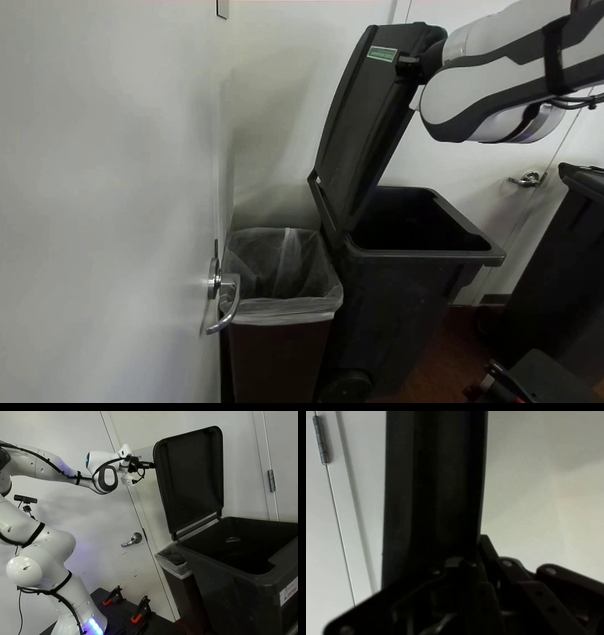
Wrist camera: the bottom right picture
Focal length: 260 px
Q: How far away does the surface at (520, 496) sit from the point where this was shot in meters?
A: approx. 0.740 meters
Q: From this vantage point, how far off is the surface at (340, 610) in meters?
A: approx. 0.661 meters
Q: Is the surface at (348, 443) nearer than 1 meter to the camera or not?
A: yes
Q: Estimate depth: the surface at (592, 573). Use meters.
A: approx. 0.780 meters
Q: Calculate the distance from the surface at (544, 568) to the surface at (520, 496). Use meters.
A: approx. 0.634 meters
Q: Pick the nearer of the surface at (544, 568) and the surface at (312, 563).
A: the surface at (544, 568)
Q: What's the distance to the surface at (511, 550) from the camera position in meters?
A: approx. 0.740 meters
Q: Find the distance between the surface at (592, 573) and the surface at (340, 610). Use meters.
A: approx. 0.688 meters
